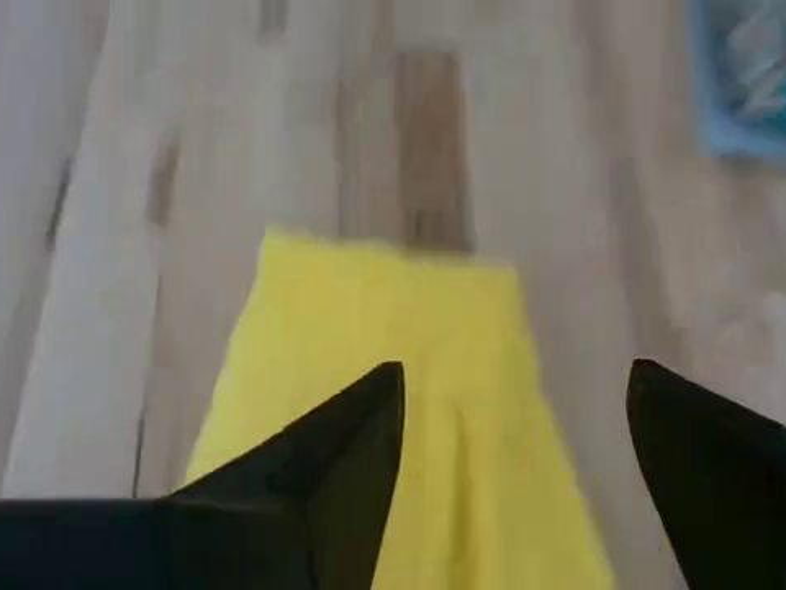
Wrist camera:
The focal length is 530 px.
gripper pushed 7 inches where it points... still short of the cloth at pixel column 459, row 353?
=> no
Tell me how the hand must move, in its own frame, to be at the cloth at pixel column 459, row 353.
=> left 0.6 inches, down 1.7 inches, forward 3.9 inches
